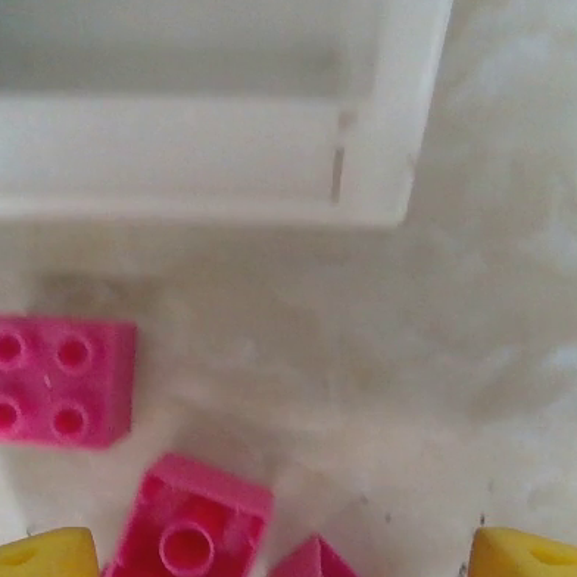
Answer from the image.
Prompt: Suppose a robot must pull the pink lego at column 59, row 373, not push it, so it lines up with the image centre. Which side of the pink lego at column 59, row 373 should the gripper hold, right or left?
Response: right

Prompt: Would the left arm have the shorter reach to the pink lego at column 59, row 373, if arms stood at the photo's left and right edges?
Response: yes

